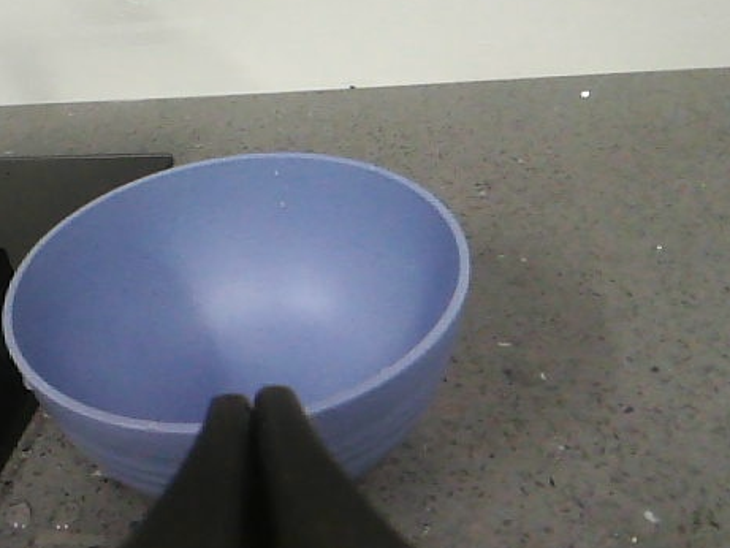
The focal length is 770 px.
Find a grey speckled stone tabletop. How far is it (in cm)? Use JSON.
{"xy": [599, 271], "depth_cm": 33.5}
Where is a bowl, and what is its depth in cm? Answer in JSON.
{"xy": [236, 312], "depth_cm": 31.8}
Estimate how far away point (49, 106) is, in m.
0.575
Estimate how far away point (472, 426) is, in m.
0.272
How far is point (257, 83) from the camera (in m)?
0.559
